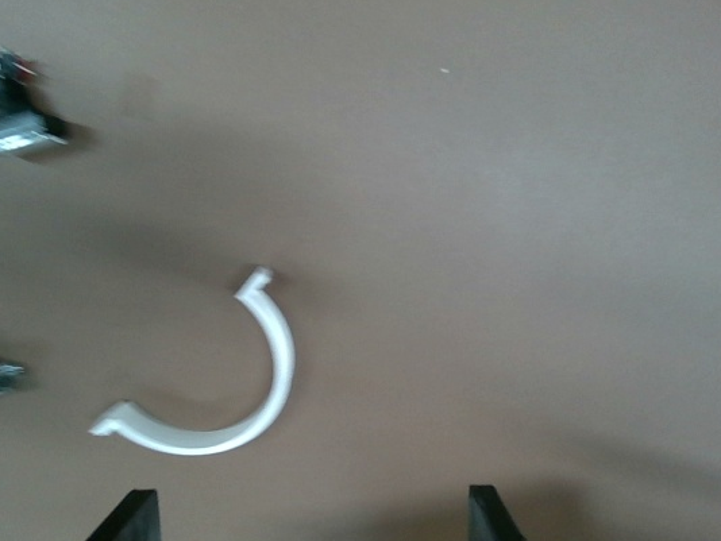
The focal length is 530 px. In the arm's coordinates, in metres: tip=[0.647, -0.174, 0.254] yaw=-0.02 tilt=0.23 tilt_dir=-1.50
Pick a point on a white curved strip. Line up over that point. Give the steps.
White curved strip: pixel (124, 420)
Going straight down, the gripper lands at: (328, 279)
Offset right in the image ≈ -0.171 m
Offset up in the image ≈ -0.112 m
Image right, in the arm's axes = (cos(yaw), sin(yaw)) = (cos(-0.02), sin(-0.02)) = (1.000, -0.020)
Image up, in the arm's axes = (-sin(yaw), cos(yaw)) = (0.020, 1.000)
Move = offset right * image right + offset up * image up = -0.171 * (1.000, -0.020) + (-0.112) * (0.020, 1.000) = (-0.173, -0.109) m
Goal = tip + move = (0.647, -0.174) + (-0.173, -0.109) = (0.474, -0.283) m
Length of the move = sqrt((-0.173)^2 + (-0.109)^2) = 0.204 m
Lined up before the move (within 0.02 m)? 0.204 >= 0.02, so no
